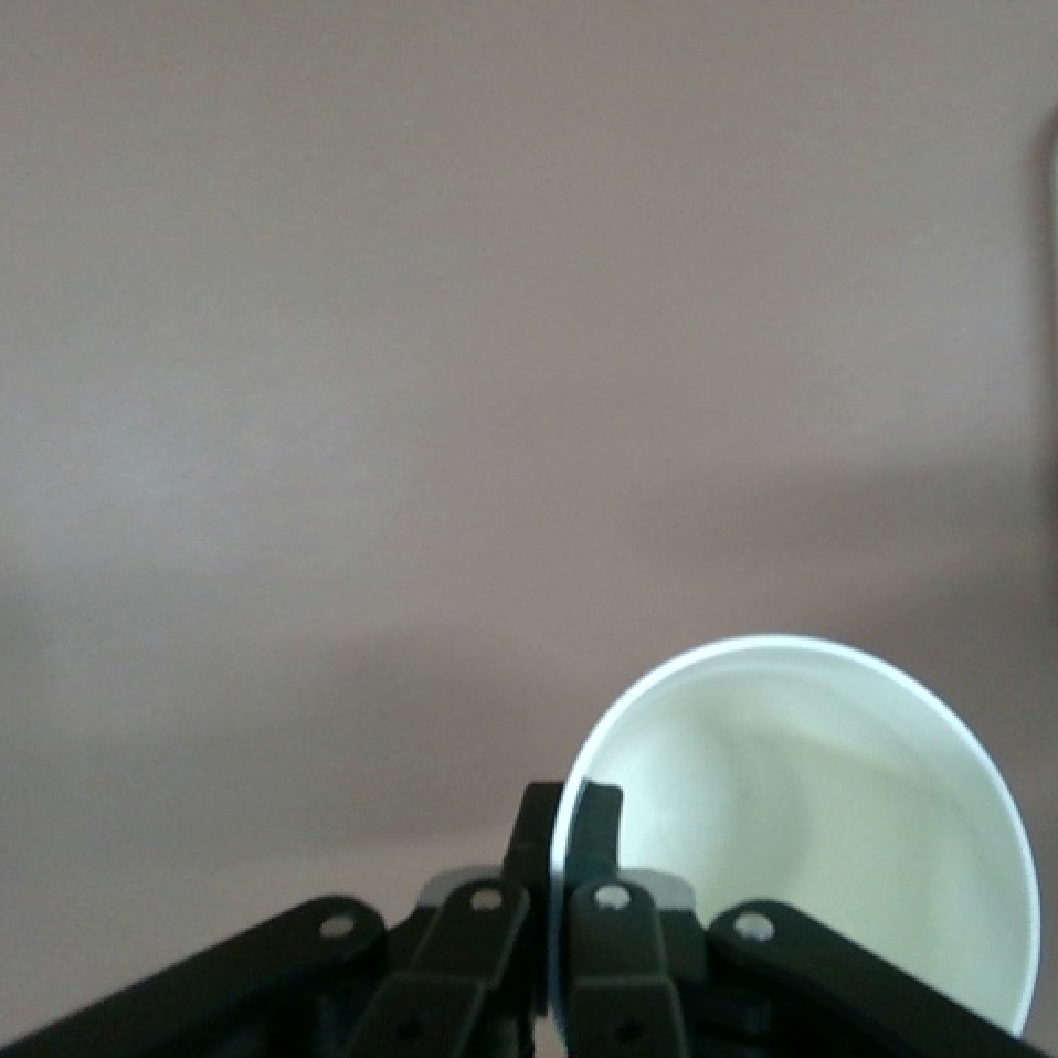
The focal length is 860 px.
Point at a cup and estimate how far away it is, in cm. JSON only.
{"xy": [789, 771], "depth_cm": 19.3}
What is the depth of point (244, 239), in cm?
30.8
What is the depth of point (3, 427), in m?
0.309
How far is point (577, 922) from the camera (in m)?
0.113
